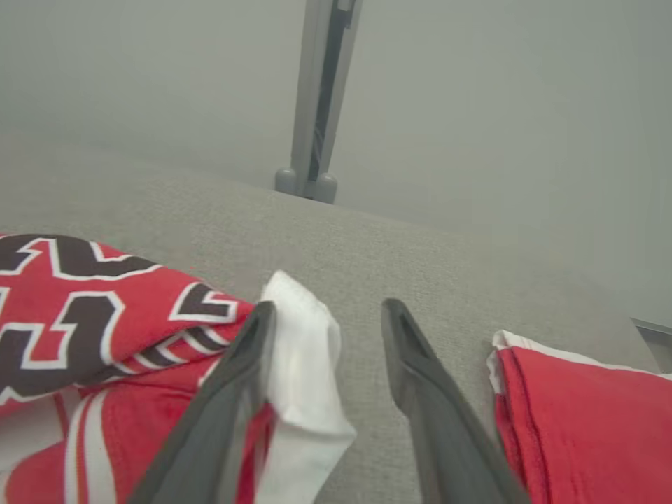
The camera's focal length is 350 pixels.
So how far away from us is the point at column 290, row 107 in this picture?
A. 1142 millimeters
B. 579 millimeters
C. 412 millimeters
D. 813 millimeters
B
Can you tell if the point at column 599, row 479 is closer to the camera than the point at column 180, row 380?
A. No
B. Yes
A
Hey, which is nearer the camera, the point at column 12, row 333 or the point at column 452, row 358?
A. the point at column 12, row 333
B. the point at column 452, row 358
A
